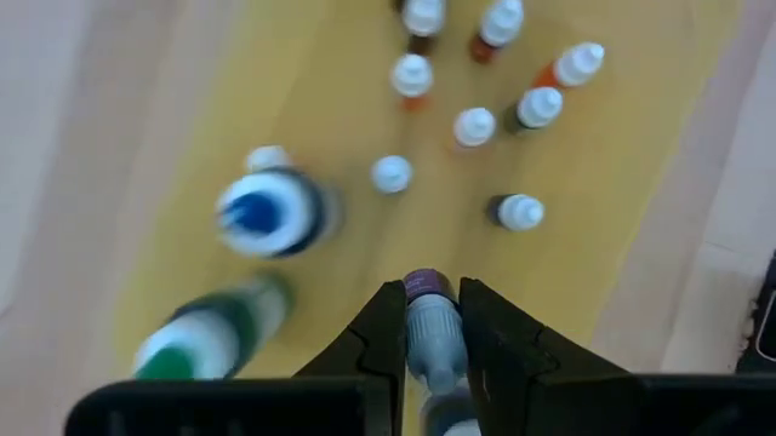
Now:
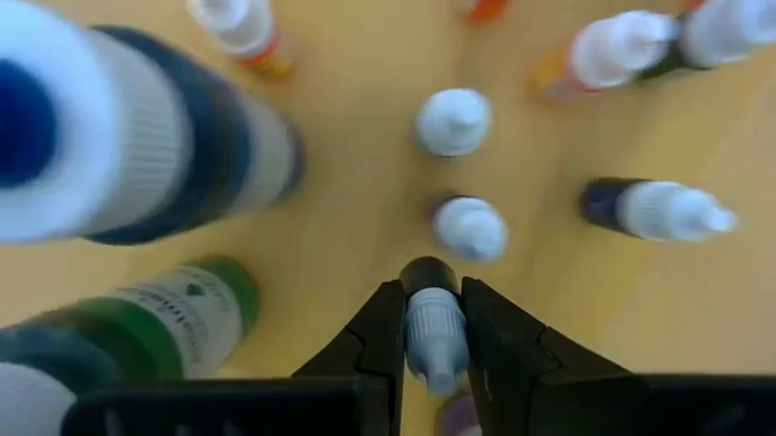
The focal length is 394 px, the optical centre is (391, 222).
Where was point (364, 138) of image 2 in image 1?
[345, 186]
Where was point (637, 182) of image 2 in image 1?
[507, 196]
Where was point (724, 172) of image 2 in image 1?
[581, 186]
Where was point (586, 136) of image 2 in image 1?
[486, 171]
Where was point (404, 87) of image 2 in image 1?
[367, 153]
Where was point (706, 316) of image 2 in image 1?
[585, 282]
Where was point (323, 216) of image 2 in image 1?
[324, 237]
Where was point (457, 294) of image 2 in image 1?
on the gripper
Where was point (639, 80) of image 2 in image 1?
[515, 134]
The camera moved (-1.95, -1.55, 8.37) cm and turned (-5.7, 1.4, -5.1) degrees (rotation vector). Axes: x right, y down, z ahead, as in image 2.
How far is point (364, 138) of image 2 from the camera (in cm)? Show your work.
In image 1: (345, 186)
Lens distortion: small
Without the rotation = (345, 186) rotated by (5.7, -1.4, 5.1) degrees = (340, 141)
Shift in x = 340 − 364 = -24 px
Pixels from centre = 340 − 391 = -51 px
Depth = (focal length × move right − pixels from centre × move ahead) / shift = (394 × (-1.95) − (-51) × 8.37) / (-24) = (-768.3 − (-426.87)) / (-24) = -341.43 / (-24) = 14.2 cm
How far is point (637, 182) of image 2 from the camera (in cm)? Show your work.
In image 1: (507, 196)
Lens distortion: small
Without the rotation = (507, 196) rotated by (5.7, -1.4, 5.1) degrees = (501, 167)
Shift in x = 501 − 637 = -136 px
Pixels from centre = 501 − 391 = 110 px
Depth = (focal length × move right − pixels from centre × move ahead) / shift = (394 × (-1.95) − 110 × 8.37) / (-136) = (-768.3 − 920.7) / (-136) = -1689 / (-136) = 12.4 cm
